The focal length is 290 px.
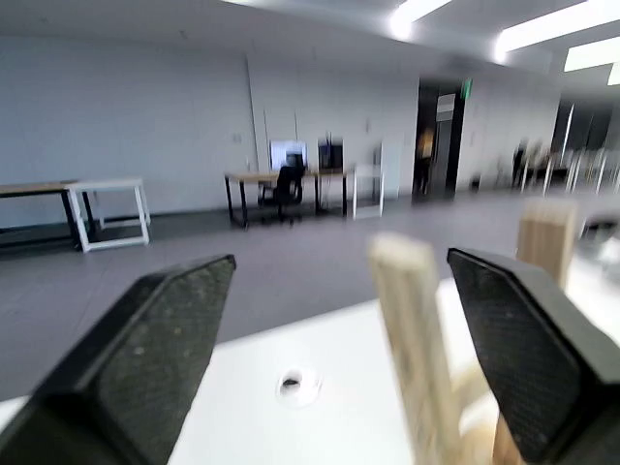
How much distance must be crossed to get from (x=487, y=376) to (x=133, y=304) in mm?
85

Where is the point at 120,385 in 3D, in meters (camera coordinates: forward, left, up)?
(0.052, 0.035, -0.024)

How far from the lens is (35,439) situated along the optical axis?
1.63 inches

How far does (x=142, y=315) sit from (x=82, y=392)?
16 millimetres

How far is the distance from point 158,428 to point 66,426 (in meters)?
0.017

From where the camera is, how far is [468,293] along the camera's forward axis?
0.085 meters

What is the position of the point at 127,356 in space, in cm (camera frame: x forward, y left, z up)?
(5.3, 3.5, -1.9)

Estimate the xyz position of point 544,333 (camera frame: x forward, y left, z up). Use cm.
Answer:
(5.6, -4.2, -1.6)

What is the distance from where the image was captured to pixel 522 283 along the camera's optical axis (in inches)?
2.55

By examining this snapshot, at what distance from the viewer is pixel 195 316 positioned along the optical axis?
7.5 centimetres

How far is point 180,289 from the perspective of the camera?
6.9 centimetres

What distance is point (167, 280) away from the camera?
0.067 m

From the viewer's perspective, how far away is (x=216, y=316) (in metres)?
0.085

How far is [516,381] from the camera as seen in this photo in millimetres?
64

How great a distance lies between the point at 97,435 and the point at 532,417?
0.081 m

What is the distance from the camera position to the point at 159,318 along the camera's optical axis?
0.061 m
